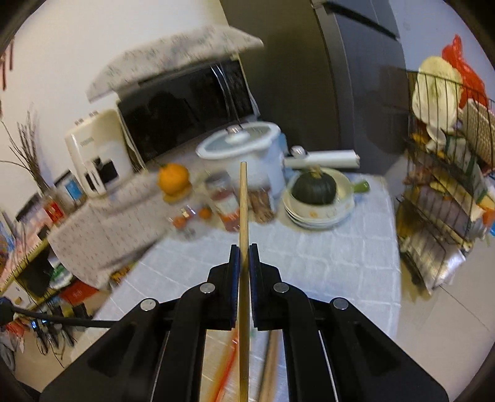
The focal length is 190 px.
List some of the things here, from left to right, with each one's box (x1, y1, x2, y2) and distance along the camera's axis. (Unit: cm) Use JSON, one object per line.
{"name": "white air fryer", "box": [65, 109, 133, 197], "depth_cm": 48.1}
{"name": "black microwave oven", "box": [118, 60, 254, 163], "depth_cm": 51.7}
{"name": "orange pumpkin", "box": [158, 163, 190, 195], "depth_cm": 41.9}
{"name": "orange pumpkin", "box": [198, 207, 213, 220], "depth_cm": 53.2}
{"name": "glass jar", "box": [205, 171, 240, 232], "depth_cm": 40.5}
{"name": "glass jar", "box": [248, 177, 276, 223], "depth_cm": 43.4}
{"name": "white plastic roll", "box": [284, 150, 360, 169], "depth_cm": 41.6}
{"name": "dark green pumpkin", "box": [291, 169, 337, 205], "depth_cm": 36.7}

